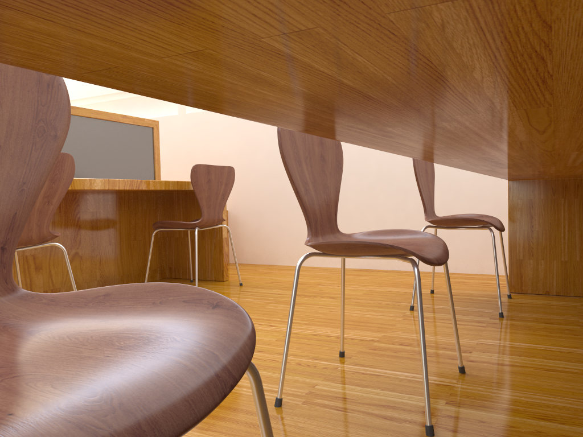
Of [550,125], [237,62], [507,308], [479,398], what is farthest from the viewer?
[507,308]

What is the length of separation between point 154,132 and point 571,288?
8.27ft

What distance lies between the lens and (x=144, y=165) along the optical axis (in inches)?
125

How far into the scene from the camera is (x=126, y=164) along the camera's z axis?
120 inches

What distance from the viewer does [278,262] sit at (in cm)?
378

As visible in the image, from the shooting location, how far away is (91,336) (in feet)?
1.66

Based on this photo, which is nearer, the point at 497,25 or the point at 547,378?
the point at 497,25

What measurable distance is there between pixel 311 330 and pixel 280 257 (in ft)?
6.19

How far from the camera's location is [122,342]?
1.56 ft

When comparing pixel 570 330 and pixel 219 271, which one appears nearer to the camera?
pixel 570 330

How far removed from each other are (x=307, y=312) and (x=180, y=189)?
102 centimetres

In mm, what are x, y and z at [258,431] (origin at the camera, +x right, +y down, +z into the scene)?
(-72, 457, 1085)

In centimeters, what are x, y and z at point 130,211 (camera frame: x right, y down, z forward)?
(-96, -4, 300)

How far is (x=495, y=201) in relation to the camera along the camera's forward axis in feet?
10.0

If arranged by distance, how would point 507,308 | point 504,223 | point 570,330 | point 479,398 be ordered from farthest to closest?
point 504,223 → point 507,308 → point 570,330 → point 479,398

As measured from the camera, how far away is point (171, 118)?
13.7 feet

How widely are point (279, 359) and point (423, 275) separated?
1791mm

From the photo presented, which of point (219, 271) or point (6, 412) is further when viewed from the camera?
point (219, 271)

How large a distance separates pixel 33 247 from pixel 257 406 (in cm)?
159

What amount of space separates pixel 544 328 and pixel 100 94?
4076 millimetres

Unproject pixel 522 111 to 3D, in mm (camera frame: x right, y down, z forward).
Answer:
(173, -80, 378)

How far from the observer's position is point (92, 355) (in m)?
0.44

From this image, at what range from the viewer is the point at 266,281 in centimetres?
303
